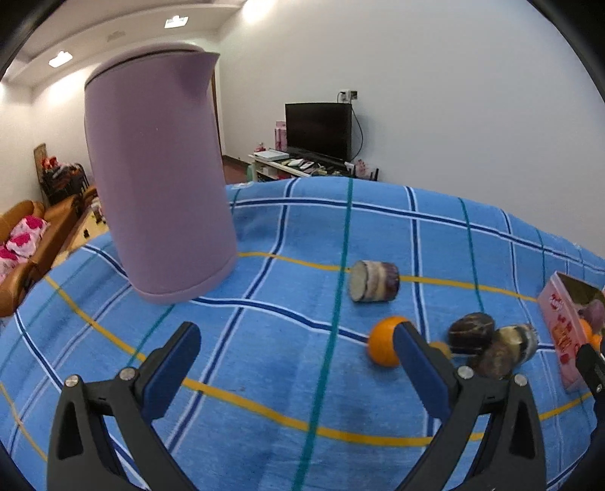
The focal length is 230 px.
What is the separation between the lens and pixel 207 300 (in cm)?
20.6

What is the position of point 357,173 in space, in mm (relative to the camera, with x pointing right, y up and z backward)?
(420, 576, -1454)

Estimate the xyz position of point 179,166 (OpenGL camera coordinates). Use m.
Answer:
(-0.090, 0.072, -0.153)

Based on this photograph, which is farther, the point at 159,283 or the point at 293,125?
the point at 293,125

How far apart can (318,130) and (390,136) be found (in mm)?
605

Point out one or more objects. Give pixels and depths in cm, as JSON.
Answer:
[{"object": "tall purple kettle", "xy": [159, 181], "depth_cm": 14.7}, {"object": "orange", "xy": [380, 342], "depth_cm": 14.1}]

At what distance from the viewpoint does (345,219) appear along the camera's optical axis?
0.257 m

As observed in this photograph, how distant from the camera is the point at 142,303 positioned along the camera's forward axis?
0.649 ft

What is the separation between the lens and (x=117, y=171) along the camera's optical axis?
12.9 cm

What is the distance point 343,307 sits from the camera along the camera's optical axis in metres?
0.194

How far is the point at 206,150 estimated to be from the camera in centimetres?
17.2

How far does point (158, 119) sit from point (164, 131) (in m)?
0.011

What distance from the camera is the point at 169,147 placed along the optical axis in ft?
0.458

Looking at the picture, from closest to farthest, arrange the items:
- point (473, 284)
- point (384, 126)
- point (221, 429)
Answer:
point (221, 429), point (473, 284), point (384, 126)

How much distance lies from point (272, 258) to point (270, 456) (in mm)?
191

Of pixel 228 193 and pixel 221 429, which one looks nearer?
pixel 221 429

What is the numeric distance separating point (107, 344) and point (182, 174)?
6.69 inches

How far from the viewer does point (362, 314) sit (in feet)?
0.620
